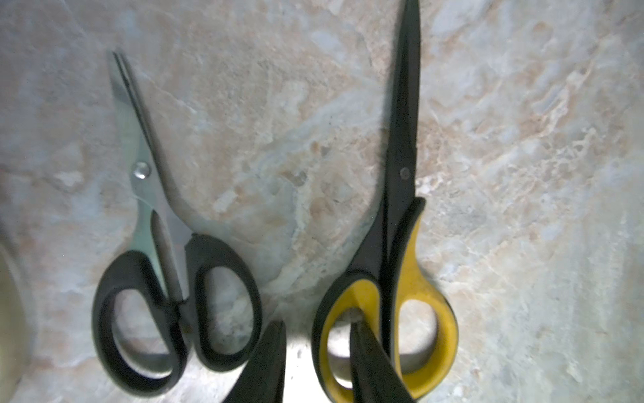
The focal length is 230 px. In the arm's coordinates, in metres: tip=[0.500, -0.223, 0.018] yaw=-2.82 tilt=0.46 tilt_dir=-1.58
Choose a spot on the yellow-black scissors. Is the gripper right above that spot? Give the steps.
Yellow-black scissors: at (404, 195)
Going straight down, the gripper lands at: (317, 333)
Gap right in the image ≈ 0.037 m
Gap up in the image ≈ 0.054 m
Image right, in the arm's axes = (cos(yaw), sin(yaw)) = (cos(-2.82), sin(-2.82)) = (-0.949, -0.316)
Image up, in the arm's axes = (-sin(yaw), cos(yaw)) = (0.316, -0.949)
Move = gap right * image right + gap up * image up = 0.037 * (-0.949, -0.316) + 0.054 * (0.316, -0.949) = (-0.018, -0.063) m
Goal = tip + move = (0.500, -0.223) + (-0.018, -0.063) = (0.482, -0.286) m
Length of the move = sqrt((-0.018)^2 + (-0.063)^2) = 0.066 m
Lined up (within 0.02 m)? 0.066 >= 0.02, so no
